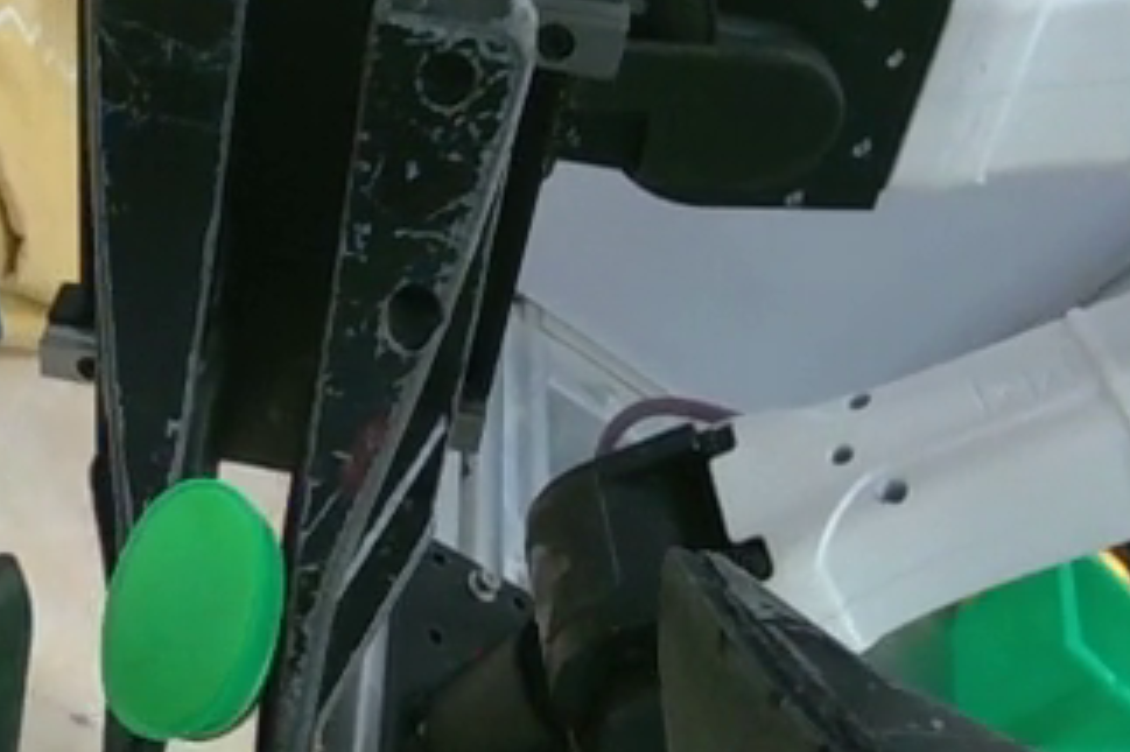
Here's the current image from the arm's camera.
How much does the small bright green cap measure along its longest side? It's 1.2 inches long.
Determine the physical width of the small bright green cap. I'd say 0.8 inches.
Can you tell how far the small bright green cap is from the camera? Its depth is about 6.8 inches.
